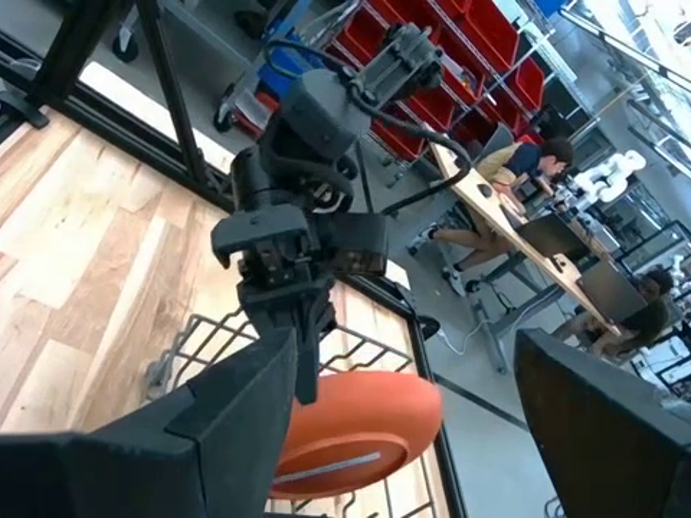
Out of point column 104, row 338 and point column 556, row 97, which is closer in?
Point column 104, row 338.

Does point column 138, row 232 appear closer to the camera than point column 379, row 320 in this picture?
Yes.

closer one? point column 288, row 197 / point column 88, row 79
Point column 288, row 197.

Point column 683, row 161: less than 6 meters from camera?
Yes.

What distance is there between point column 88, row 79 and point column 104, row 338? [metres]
0.459 meters.

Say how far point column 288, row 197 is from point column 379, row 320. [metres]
0.574 meters.

